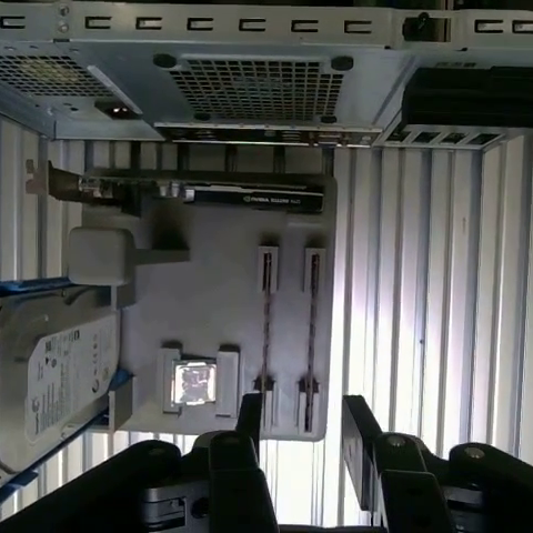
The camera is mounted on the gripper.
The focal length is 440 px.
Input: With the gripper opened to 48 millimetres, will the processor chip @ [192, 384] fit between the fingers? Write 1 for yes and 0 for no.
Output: 1
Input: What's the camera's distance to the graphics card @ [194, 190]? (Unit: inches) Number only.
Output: 10.9
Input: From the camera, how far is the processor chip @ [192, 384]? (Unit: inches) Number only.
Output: 13.8
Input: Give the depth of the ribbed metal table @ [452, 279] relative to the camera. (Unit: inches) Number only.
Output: 13.9
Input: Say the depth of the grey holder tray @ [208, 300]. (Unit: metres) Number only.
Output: 0.354
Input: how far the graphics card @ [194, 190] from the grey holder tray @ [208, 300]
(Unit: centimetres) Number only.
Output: 10.6
